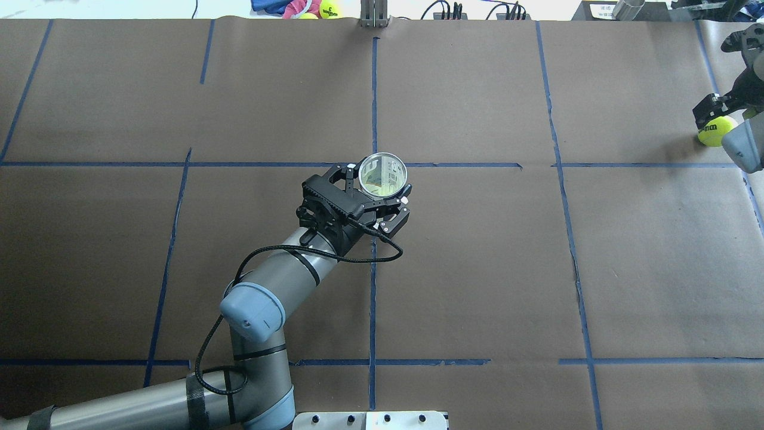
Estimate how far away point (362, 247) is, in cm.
83.2
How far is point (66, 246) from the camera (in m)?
0.824
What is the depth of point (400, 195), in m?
0.655
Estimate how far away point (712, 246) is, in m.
0.841
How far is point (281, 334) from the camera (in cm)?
61.4
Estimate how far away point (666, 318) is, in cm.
78.9
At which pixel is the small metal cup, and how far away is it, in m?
(624, 10), 1.077 m
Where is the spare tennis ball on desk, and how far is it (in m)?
(329, 10), 1.121 m
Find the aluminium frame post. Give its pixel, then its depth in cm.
(373, 13), 99.2 cm
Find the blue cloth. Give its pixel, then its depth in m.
(272, 8), 1.170 m
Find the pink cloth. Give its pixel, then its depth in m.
(293, 9), 1.161 m
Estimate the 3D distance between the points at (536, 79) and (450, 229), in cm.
43.3
